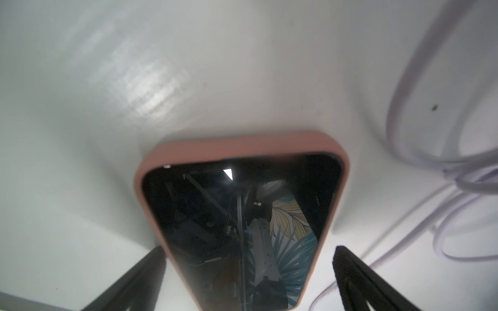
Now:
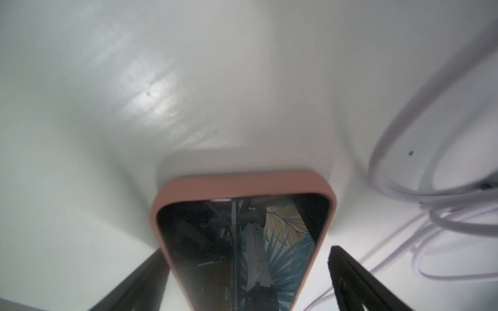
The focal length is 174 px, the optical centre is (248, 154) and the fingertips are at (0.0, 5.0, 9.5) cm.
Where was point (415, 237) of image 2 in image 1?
[438, 212]
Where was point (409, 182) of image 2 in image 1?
[432, 148]
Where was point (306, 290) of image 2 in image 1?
[313, 282]
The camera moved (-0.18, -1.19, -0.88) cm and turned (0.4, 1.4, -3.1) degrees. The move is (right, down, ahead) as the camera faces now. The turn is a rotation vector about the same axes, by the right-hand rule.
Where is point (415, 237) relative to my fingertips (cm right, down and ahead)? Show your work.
Match in image 1: (438, 212)
Lens distortion: small, but non-square pixels can throw off triangulation
Depth ≈ 11.8 cm
Right of the camera ≈ 11.3 cm
Down from the camera ≈ 5.2 cm
Offset = (right, down, depth) − fingertips = (11.3, 5.2, 11.8) − (0.0, 5.0, 9.5) = (11.3, 0.2, 2.3) cm
Would the fingertips close on that exact spot? no
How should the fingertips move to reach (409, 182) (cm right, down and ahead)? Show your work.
Match in image 1: (432, 148)
Lens distortion: small
Corrected for the turn = (432, 148) rotated by (-0.4, -1.4, 3.1) degrees = (423, 159)
Shift in y = 159 − 182 = -23 px
Pixels from centre = 159 − 154 = 5 px
Depth = (focal length × move down − pixels from centre × move ahead) / shift = (174 × (-1.19) − 5 × (-0.88)) / (-23) = (-207.06 − (-4.4)) / (-23) = -202.66 / (-23) = 8.8 cm
Right of the camera = (x − centre x) × depth / focal length = (409 − 248) × 8.8 / 174 = 8.1 cm
Down from the camera = (y − centre y) × depth / focal length = (182 − 154) × 8.8 / 174 = 1.4 cm
Offset = (right, down, depth) − fingertips = (8.1, 1.4, 8.8) − (0.0, 5.0, 9.5) = (8.1, -3.6, -0.7) cm
Would the fingertips close on that exact spot? no
